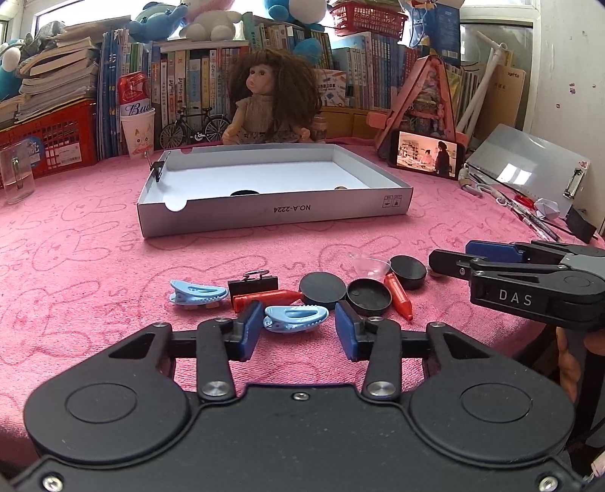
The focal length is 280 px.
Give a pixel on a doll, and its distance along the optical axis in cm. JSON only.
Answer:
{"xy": [270, 102], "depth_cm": 52.8}

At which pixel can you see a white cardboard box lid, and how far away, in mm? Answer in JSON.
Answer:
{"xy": [272, 216], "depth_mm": 275}

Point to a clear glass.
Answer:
(15, 174)

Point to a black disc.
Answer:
(245,193)

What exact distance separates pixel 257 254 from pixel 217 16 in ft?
2.12

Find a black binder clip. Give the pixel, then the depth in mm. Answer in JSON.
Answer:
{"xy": [252, 283], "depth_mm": 182}

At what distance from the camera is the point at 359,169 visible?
0.43m

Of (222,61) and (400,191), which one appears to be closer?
(400,191)

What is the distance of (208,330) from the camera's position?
0.299 feet

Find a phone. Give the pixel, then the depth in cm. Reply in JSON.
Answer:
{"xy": [427, 157], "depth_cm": 51.4}

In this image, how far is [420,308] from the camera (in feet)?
0.64

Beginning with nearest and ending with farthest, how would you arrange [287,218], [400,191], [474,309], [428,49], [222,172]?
[474,309] < [287,218] < [400,191] < [222,172] < [428,49]

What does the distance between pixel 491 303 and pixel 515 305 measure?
1.4cm

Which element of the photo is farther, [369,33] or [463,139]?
[369,33]

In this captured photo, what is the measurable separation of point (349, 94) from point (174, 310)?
0.69m

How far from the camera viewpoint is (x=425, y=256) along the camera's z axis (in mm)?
258

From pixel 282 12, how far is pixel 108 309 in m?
0.72

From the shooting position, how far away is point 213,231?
10.35 inches

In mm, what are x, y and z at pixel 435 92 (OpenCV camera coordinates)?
(279, -304, 483)

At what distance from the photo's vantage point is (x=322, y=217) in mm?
295

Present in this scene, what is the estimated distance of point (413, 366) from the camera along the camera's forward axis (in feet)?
0.49

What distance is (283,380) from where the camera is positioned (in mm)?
140

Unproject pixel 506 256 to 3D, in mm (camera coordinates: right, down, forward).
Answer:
(165, 14, 182)
